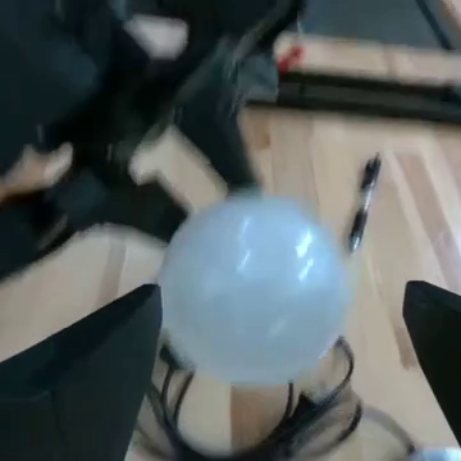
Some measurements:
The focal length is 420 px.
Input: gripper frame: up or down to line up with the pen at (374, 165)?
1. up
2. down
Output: 2
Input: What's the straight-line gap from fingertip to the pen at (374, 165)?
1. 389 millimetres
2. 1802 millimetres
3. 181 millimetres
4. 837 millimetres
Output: 1
